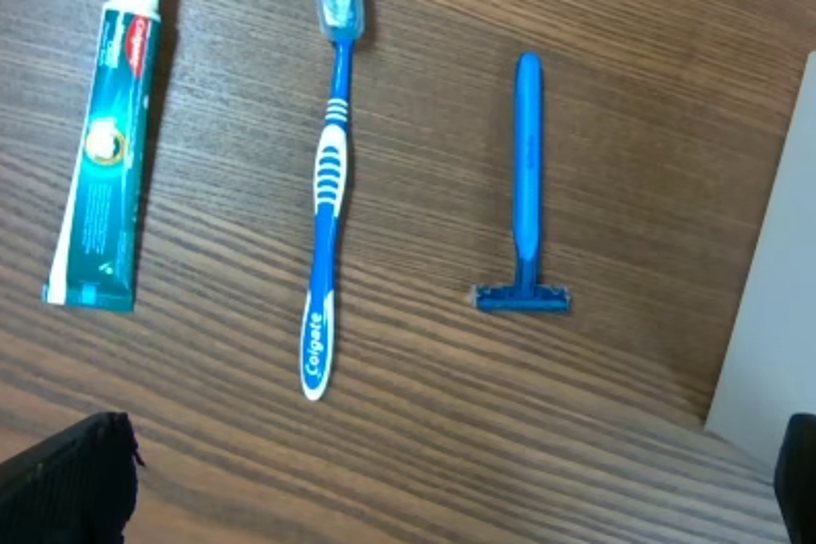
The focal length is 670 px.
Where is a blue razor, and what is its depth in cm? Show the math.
Location: (526, 297)
Edge pixels: (521, 56), (521, 312)
Size in the image = 312 - 56 = 256 px
Real size: about 11.2 cm
Depth = focal length * real size / size in the image = 670 * 11.2 / 256 = 29.3 cm
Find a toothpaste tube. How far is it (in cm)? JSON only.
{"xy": [91, 281], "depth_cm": 27.5}
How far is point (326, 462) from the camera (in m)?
0.29
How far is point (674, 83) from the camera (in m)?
0.31
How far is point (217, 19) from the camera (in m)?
0.29
